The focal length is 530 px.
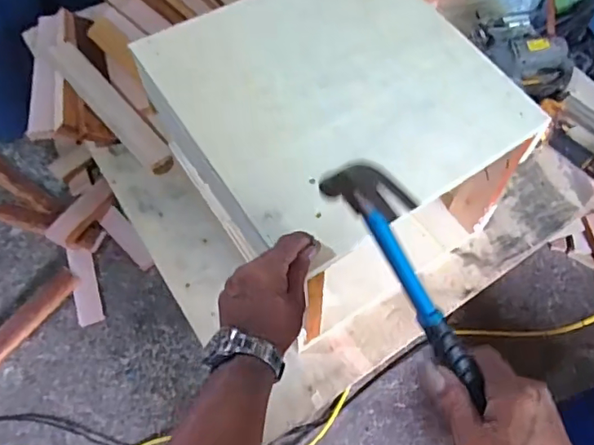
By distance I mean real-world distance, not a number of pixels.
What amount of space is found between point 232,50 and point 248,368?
42.2 centimetres

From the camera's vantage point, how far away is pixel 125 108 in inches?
40.65

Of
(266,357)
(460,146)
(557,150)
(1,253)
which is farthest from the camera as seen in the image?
(1,253)

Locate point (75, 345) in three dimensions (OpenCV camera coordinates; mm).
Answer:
(-552, 310, 1407)

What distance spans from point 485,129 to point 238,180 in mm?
313

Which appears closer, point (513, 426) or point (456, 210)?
point (513, 426)

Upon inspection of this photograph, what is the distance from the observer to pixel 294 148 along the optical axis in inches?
25.94

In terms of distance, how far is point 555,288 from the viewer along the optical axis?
4.858 feet

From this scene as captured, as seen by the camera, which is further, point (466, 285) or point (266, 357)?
point (466, 285)

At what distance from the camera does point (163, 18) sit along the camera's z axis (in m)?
1.123

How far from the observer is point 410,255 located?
90.8 cm

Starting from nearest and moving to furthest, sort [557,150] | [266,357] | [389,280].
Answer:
[266,357] < [389,280] < [557,150]

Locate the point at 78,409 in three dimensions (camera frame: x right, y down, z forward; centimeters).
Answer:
(-51.3, 44.4, 133.3)

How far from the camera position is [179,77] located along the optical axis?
687 millimetres

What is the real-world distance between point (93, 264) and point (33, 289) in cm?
17.0

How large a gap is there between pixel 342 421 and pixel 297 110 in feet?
2.932

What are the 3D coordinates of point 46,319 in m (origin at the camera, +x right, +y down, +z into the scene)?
(-0.639, 0.249, 1.439)

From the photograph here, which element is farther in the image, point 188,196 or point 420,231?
point 188,196

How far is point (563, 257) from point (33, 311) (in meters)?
1.469

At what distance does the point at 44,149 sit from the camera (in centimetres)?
168.4

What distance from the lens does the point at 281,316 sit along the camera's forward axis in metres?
0.503

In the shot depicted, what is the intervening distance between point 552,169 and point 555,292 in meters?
0.581

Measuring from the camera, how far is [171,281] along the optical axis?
0.917 metres
